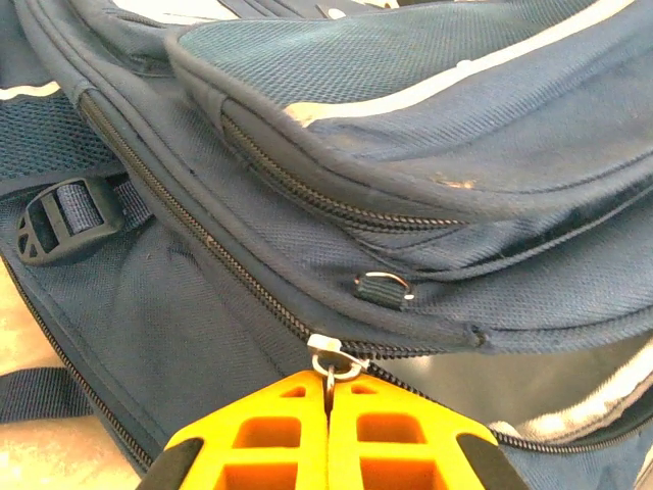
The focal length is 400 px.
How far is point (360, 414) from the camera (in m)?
0.070
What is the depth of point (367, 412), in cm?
7.1
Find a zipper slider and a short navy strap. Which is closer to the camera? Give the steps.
Zipper slider: at (345, 366), depth ≈ 8.5 cm
Short navy strap: at (37, 393), depth ≈ 17.7 cm
Comparison: 8.5 < 17.7
Closer: zipper slider
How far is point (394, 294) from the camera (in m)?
0.085
